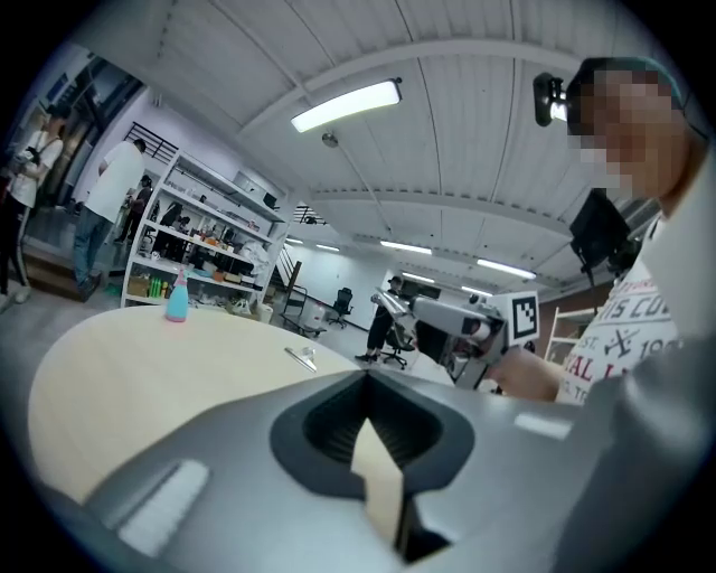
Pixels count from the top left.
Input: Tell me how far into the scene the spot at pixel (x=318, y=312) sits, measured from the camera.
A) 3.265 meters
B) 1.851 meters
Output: A
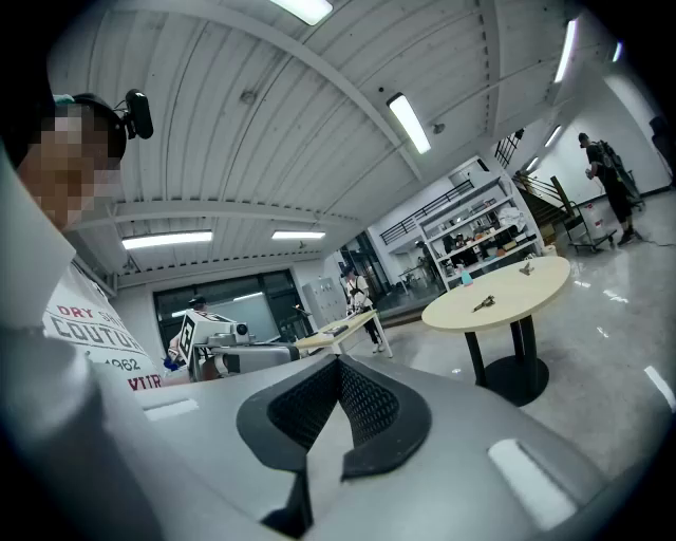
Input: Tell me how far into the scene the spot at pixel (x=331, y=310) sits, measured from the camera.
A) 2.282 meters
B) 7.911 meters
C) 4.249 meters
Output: C
